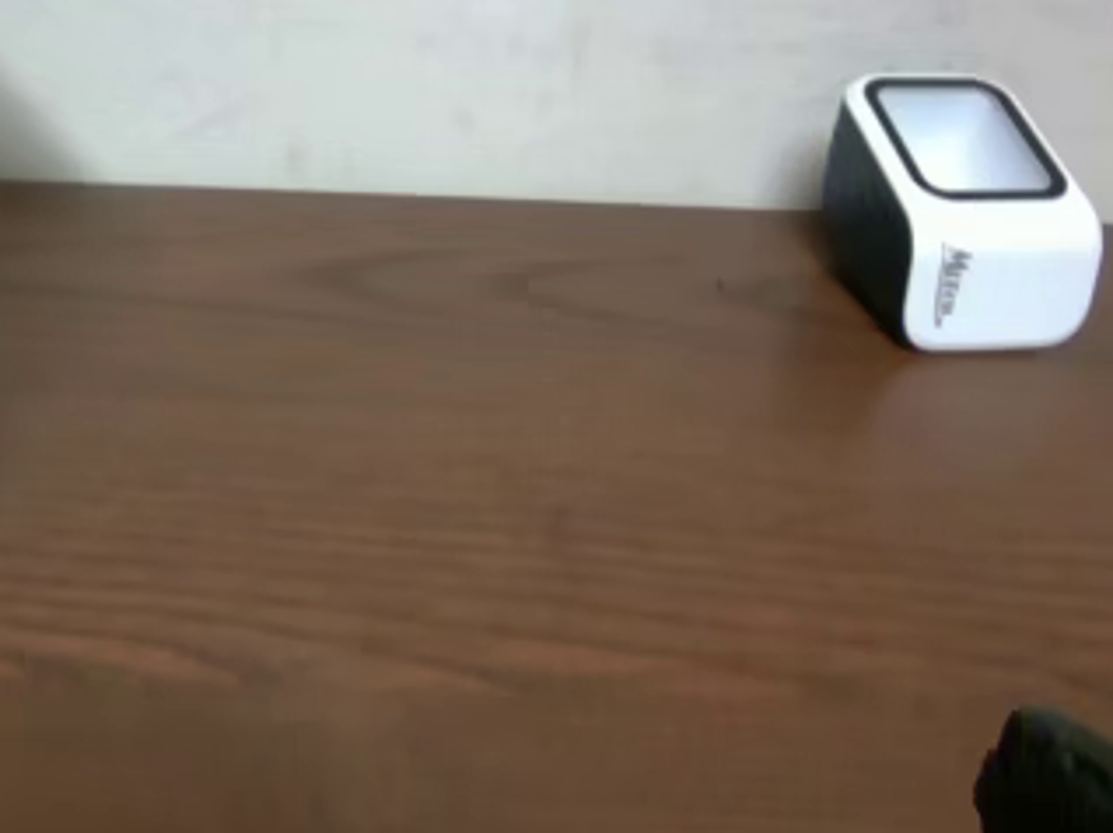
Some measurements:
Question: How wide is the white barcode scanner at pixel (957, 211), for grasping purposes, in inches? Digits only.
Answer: 4.4

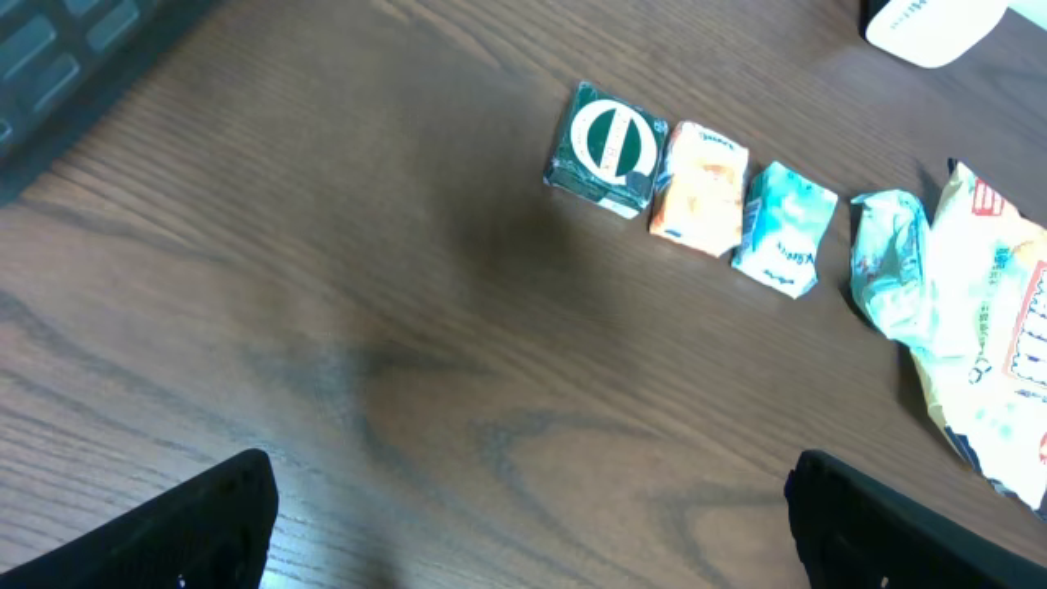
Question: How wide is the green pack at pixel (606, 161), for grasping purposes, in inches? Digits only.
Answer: 2.5

